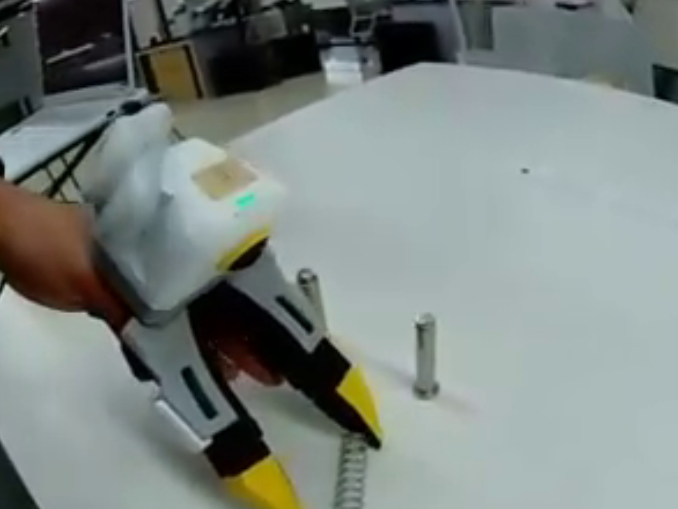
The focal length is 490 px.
**Question:** How far off is the spring at <348, 477> from whoever took this picture, in cm?
**Answer:** Around 24.7 centimeters

**Question:** State how much farther from the camera point <276, 100> is than the pin at <426, 357>. (in cm)
**Answer:** Around 400.4 centimeters

**Question:** Depth to point <200, 364>, please. (in cm)
**Answer:** Around 21.6 centimeters

**Question:** What depth does the camera see point <667, 468> at, in cm?
**Answer:** Around 21.9 centimeters

**Question:** Let me know the depth of point <500, 290>. (in cm)
**Answer:** Around 37.9 centimeters

**Question:** Estimate the camera's range to point <389, 26>. (in cm)
**Answer:** Around 442.4 centimeters

**Question:** Given point <651, 223> and point <336, 415>, return the one closer to the camera.
**Answer:** Point <336, 415>

